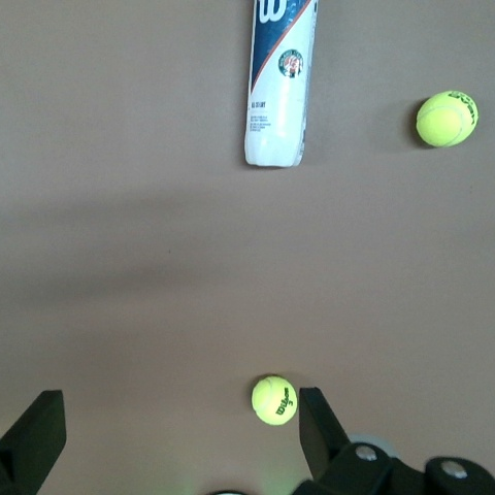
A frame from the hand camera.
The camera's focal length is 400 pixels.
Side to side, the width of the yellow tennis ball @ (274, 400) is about 2.7 inches.
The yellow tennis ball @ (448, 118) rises 2.3 inches from the table.
